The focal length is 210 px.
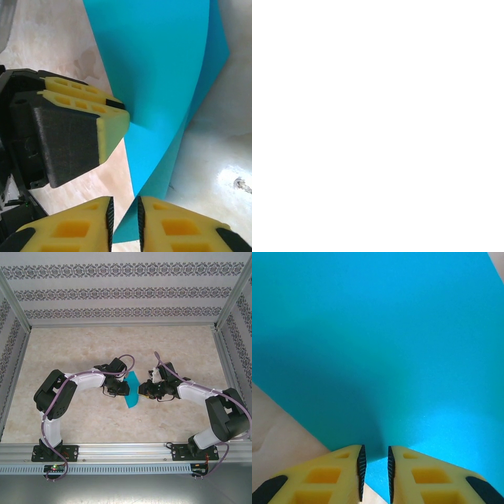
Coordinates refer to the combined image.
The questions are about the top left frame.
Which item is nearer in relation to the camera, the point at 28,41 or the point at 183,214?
the point at 183,214

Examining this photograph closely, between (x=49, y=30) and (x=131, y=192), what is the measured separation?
203mm

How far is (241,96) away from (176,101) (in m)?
0.038

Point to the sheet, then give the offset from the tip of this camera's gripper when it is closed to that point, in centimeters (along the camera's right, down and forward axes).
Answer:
(162,63), offset (2.3, -7.6, 3.8)

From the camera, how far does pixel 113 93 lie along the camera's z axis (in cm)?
17.3

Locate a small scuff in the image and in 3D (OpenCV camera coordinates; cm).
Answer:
(244, 186), at (6.3, 3.2, 10.9)

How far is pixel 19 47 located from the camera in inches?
13.04

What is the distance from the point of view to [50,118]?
10.9cm

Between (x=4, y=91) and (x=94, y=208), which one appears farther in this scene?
(x=4, y=91)

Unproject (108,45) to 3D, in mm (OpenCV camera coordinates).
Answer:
(-14, -64, 164)

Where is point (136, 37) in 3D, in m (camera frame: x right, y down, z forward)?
(0.007, -0.061, 0.142)

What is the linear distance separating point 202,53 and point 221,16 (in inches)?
0.74

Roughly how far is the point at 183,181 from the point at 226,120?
0.171 feet

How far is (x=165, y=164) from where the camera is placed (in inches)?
5.34

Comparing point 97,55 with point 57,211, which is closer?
point 97,55

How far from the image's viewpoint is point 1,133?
0.103 m

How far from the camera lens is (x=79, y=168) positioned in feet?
0.429

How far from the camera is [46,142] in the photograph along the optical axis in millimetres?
114

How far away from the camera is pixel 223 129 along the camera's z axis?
0.365 ft
